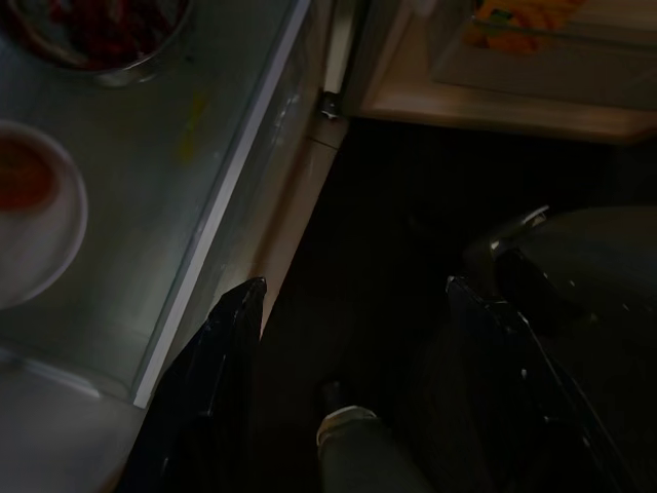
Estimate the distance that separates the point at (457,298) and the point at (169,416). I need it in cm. About 6.9 cm.
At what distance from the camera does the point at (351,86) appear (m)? About 0.608 m.
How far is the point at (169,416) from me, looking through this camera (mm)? About 66 mm.
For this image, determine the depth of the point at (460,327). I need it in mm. About 101 mm.
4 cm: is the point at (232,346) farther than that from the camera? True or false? True.
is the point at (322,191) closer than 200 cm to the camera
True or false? True.
